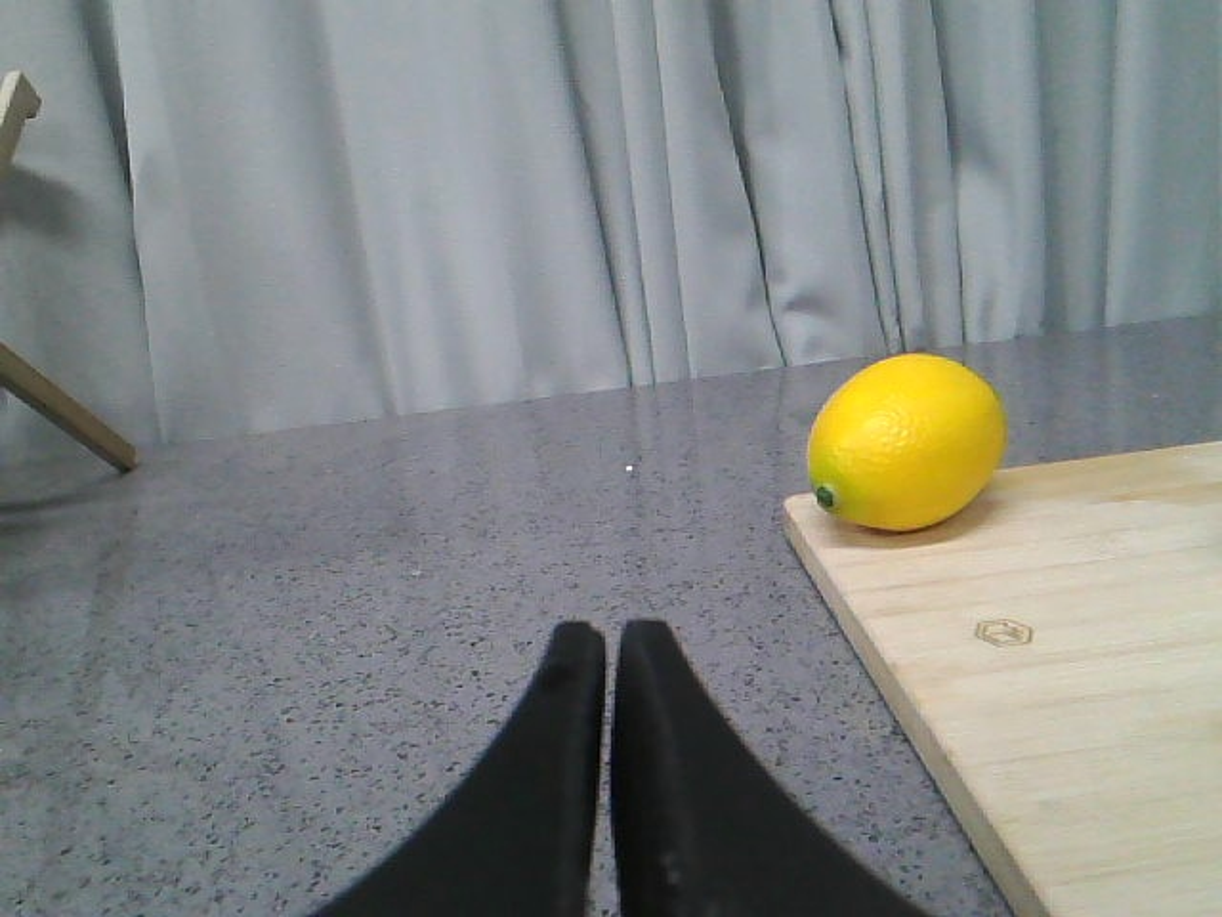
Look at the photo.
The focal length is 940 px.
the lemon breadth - 3.0 inches
